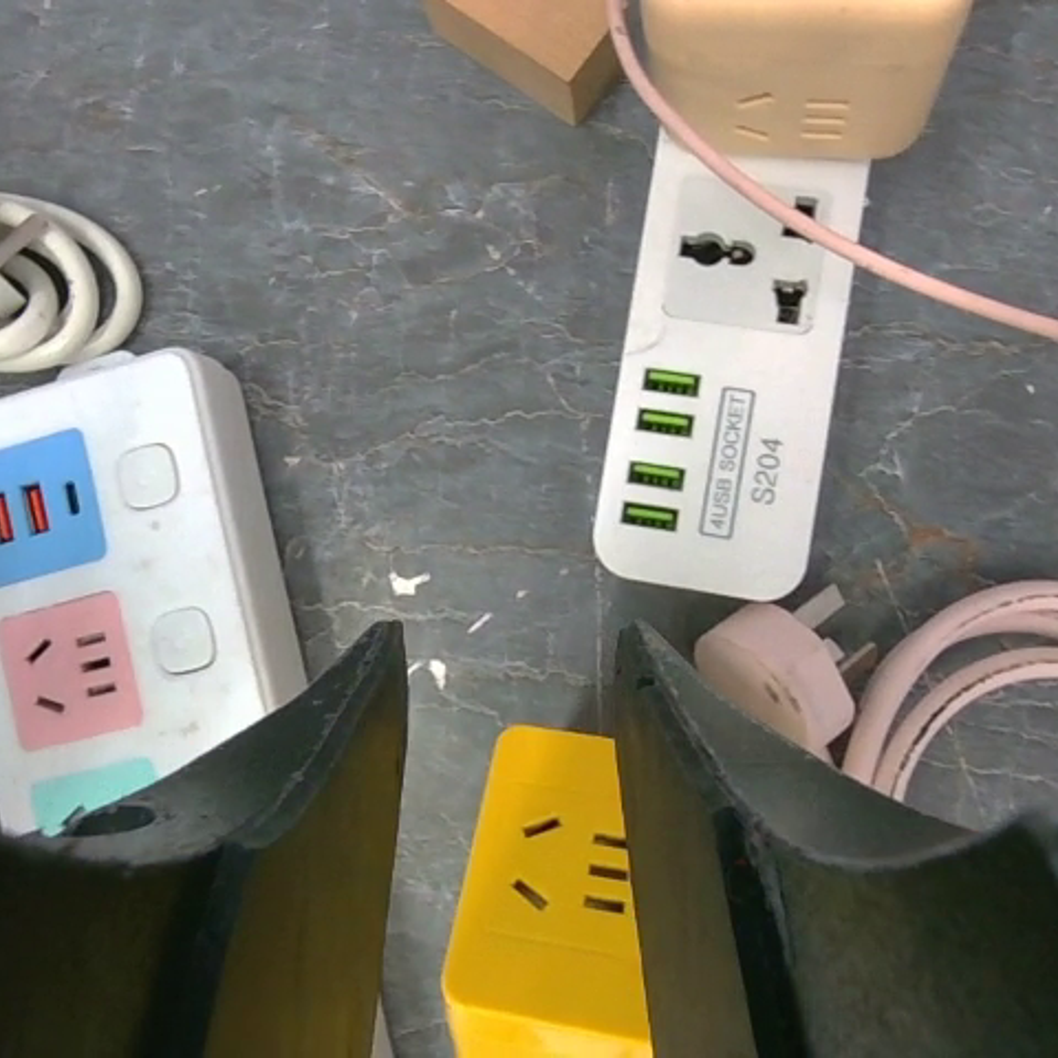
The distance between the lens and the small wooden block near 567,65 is 23.1 centimeters.
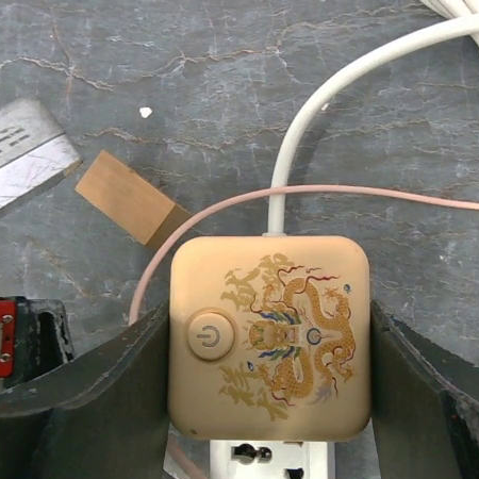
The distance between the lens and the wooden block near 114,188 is 22.2 centimeters.
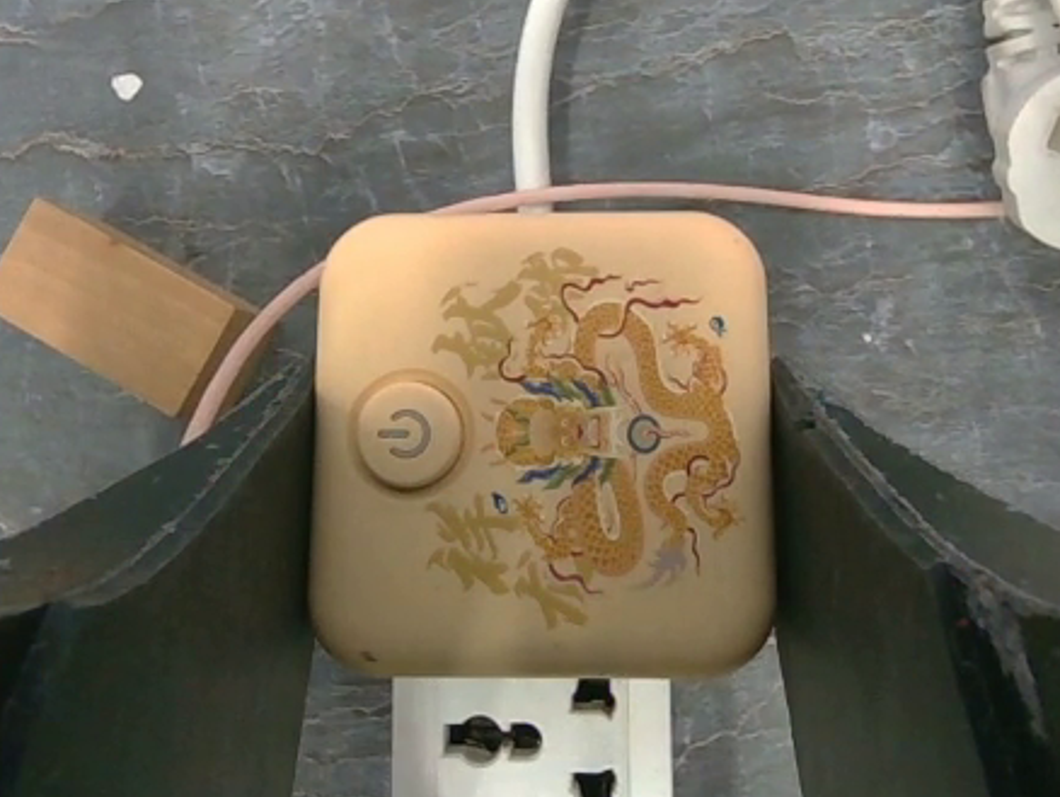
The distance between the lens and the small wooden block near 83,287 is 20.7 centimeters.
